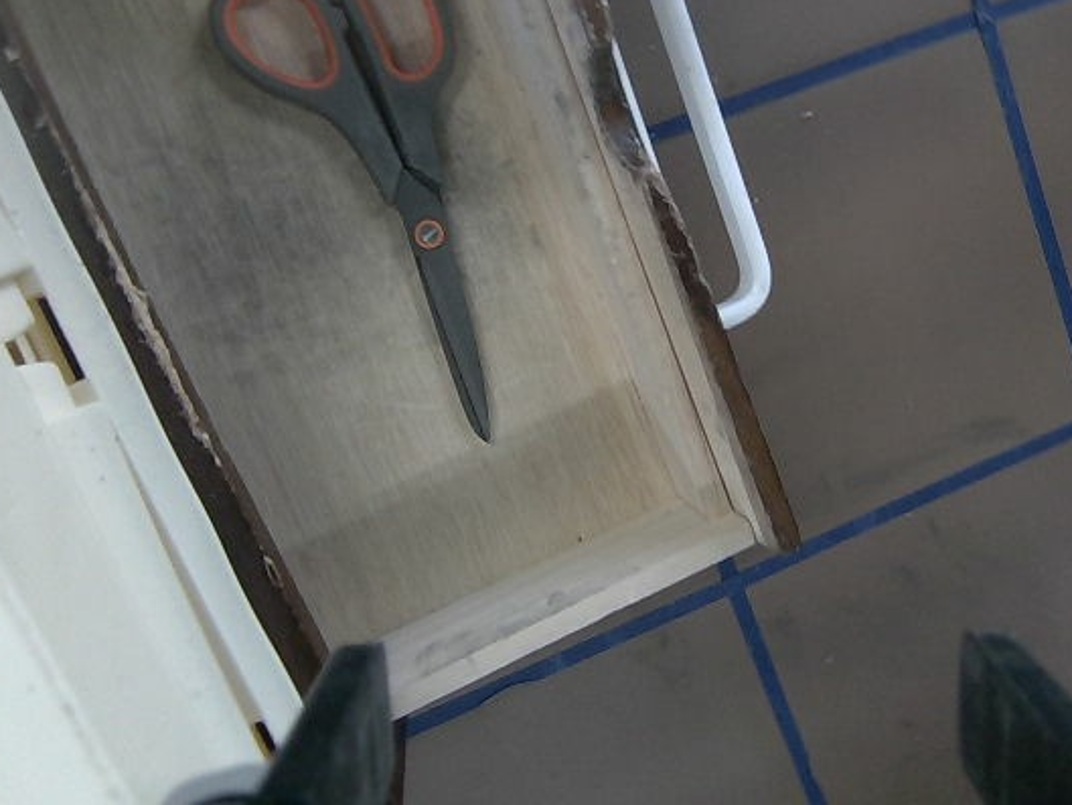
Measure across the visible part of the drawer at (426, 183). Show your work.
Actual span ≈ 16.2 cm
Edge pixels: (118, 318), (620, 99)
Apparent span = √((620 − 118)² + (318 − 99)²) = 548 px
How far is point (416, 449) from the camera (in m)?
0.35
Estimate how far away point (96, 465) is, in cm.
21.5
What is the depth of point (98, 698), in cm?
17.8
